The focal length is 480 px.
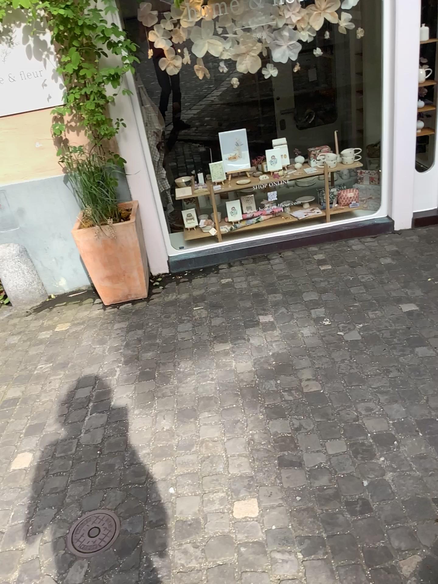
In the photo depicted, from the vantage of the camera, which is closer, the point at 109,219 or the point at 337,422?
the point at 337,422

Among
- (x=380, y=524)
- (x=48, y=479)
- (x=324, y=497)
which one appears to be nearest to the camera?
(x=380, y=524)

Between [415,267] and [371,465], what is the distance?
1.82 metres

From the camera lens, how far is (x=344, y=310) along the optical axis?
2.96m

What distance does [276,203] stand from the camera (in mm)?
4289

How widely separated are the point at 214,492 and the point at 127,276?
1883 mm

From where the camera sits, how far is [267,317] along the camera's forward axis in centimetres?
301

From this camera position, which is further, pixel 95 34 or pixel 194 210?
pixel 194 210

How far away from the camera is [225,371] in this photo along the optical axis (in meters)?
2.54

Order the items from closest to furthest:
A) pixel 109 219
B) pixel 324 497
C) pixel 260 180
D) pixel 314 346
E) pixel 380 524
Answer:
pixel 380 524, pixel 324 497, pixel 314 346, pixel 109 219, pixel 260 180

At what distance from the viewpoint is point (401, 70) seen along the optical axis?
3.32m

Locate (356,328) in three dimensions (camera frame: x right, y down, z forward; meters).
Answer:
(0.79, 0.24, 2.76)

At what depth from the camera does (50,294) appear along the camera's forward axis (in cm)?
379

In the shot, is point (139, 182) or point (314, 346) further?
point (139, 182)

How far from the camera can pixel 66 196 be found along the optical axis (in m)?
3.50

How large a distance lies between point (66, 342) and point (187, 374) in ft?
3.25

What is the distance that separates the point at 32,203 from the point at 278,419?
2.40 meters

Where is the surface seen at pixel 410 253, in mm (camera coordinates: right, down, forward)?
(1394, -235, 3508)

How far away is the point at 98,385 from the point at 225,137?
2.36m

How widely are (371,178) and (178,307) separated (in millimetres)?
2296

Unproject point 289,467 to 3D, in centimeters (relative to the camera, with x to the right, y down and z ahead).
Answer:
(28, 71, 190)

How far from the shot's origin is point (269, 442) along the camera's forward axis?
6.67 ft

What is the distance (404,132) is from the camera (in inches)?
137
